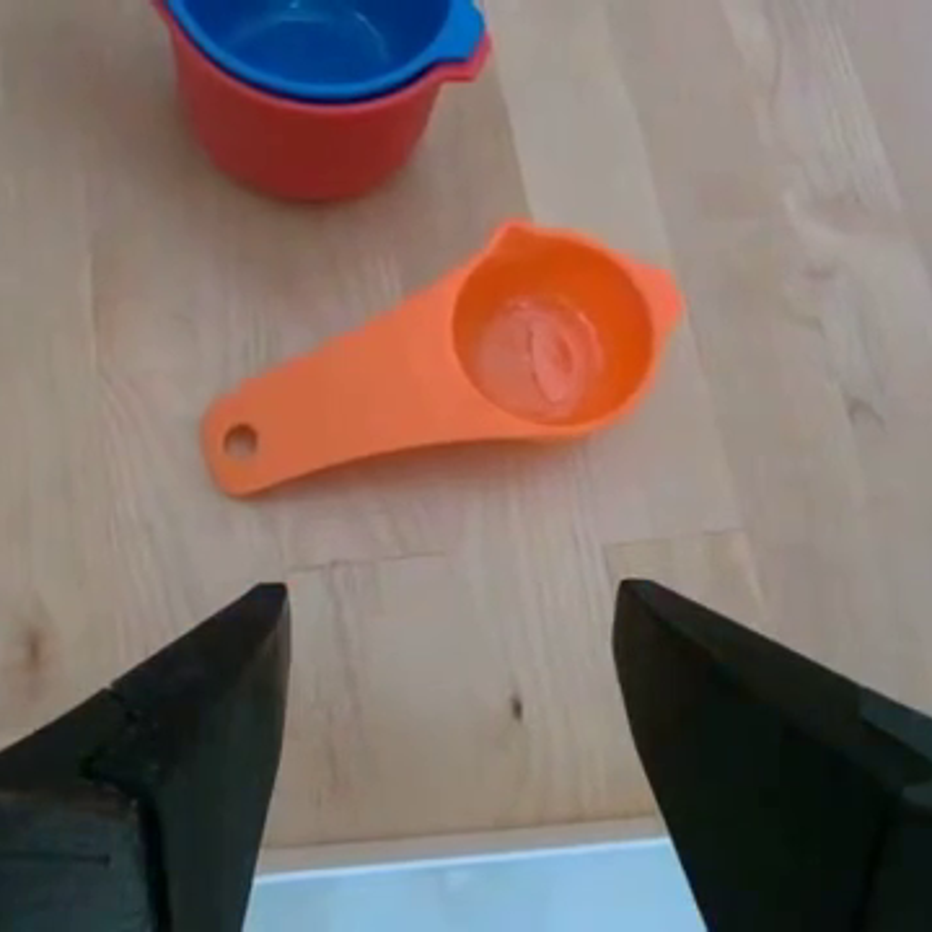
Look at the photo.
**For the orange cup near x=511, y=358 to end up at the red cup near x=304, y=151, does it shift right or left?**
Left

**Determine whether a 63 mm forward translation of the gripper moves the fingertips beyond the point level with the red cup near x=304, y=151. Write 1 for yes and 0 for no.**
0

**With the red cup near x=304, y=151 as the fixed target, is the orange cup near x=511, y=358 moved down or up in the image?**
Up

